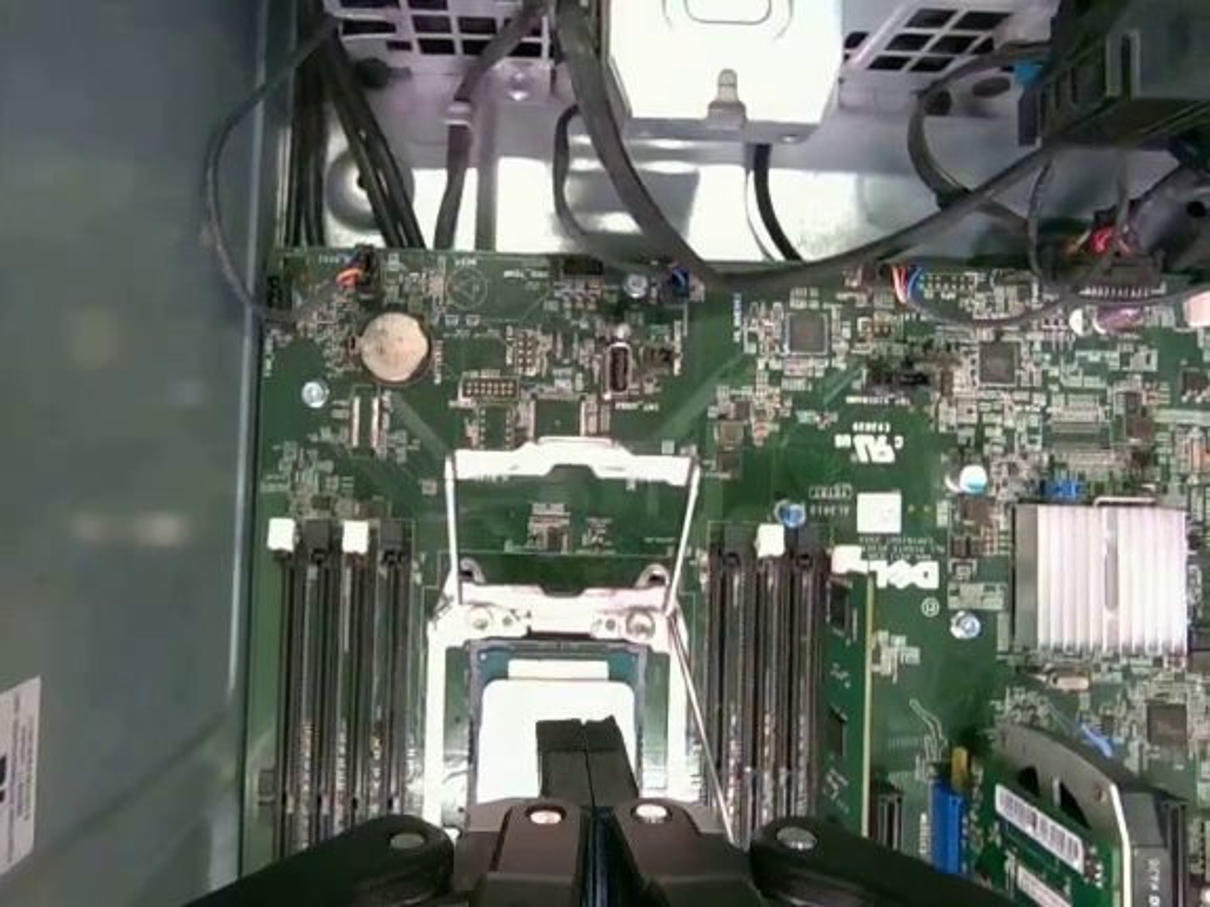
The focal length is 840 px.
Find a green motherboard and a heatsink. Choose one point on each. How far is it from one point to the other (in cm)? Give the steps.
Green motherboard: at (740, 523), depth ~ 24.6 cm
Heatsink: at (1099, 572), depth ~ 23.7 cm
Gap in the image plane ~ 10.3 cm
Depth gap = 24.6 - 23.7 = 0.9 cm
Distance = sqrt(gap in the image plane**2 + depth gap**2) = sqrt(10.3**2 + 0.9**2) = 10.3 cm
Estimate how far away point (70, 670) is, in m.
0.153
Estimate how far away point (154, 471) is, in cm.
18.7
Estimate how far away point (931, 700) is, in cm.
24.5
